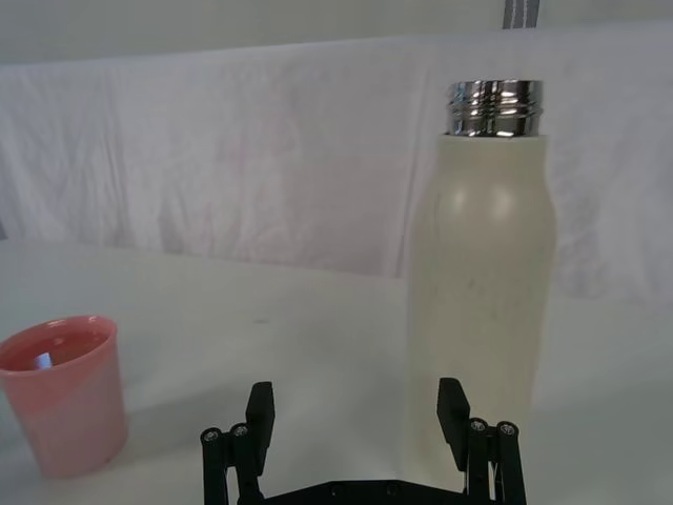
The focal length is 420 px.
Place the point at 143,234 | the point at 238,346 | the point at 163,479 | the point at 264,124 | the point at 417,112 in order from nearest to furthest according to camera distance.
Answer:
the point at 163,479 → the point at 238,346 → the point at 417,112 → the point at 264,124 → the point at 143,234

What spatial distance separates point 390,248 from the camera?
1.939 ft

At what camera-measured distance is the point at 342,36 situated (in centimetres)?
72.1

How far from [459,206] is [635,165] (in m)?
0.42

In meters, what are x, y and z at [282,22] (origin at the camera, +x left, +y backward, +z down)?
(0.107, -0.741, -0.426)

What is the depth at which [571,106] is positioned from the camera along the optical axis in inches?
18.63

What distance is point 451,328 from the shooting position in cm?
18.6

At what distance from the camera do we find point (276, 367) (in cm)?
36.7

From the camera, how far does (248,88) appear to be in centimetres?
59.1

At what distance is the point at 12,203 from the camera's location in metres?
0.82

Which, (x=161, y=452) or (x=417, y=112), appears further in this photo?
(x=417, y=112)

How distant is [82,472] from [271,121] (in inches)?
18.78

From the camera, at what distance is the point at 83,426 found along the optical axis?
246 millimetres

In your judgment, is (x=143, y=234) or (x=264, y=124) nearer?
(x=264, y=124)

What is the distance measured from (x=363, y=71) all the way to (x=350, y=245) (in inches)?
9.32

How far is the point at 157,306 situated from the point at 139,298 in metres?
0.04

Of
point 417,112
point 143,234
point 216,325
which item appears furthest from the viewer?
point 143,234

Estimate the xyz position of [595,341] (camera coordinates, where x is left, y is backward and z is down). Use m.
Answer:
(-0.247, -0.399, 0.080)

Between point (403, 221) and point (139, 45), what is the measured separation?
67.3 cm

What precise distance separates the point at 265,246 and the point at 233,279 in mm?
102

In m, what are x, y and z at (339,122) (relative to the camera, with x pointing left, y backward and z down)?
(0.003, -0.561, -0.185)

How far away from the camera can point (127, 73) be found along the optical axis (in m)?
0.65
